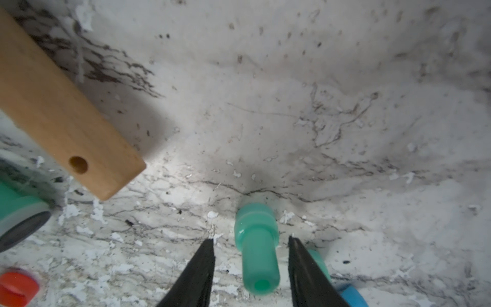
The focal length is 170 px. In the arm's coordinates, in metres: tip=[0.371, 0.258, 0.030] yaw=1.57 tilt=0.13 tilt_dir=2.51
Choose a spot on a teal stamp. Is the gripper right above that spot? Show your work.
Teal stamp: at (256, 252)
Where the gripper would land: (247, 250)
Offset right in the picture ≈ 0.003 m
Offset up in the picture ≈ 0.009 m
Picture right, in the arm's axes = (cos(yaw), sin(yaw)) = (cos(1.57), sin(1.57)) = (0.001, 1.000)
Picture up, in the arm's axes = (-sin(yaw), cos(yaw)) = (-1.000, 0.001)
Move = offset right × picture right + offset up × picture up = 0.003 × (0.001, 1.000) + 0.009 × (-1.000, 0.001) = (-0.009, 0.003) m
Goal = tip + move = (0.371, 0.258) + (-0.009, 0.003) = (0.362, 0.261) m
Distance to move = √((-0.009)² + 0.003²) = 0.009 m
Lined up (within 0.02 m)? 0.009 < 0.02, so yes
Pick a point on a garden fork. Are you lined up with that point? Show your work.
Garden fork: at (67, 127)
Where the gripper would land: (247, 250)
Offset right in the picture ≈ -0.067 m
Offset up in the picture ≈ 0.067 m
Picture right, in the arm's axes = (cos(yaw), sin(yaw)) = (cos(1.57), sin(1.57)) = (0.001, 1.000)
Picture up, in the arm's axes = (-sin(yaw), cos(yaw)) = (-1.000, 0.001)
Move = offset right × picture right + offset up × picture up = -0.067 × (0.001, 1.000) + 0.067 × (-1.000, 0.001) = (-0.067, -0.067) m
Goal = tip + move = (0.371, 0.258) + (-0.067, -0.067) = (0.304, 0.191) m
Distance to move = √((-0.067)² + (-0.067)²) = 0.095 m
Lined up (within 0.02 m)? 0.095 ≥ 0.02, so no
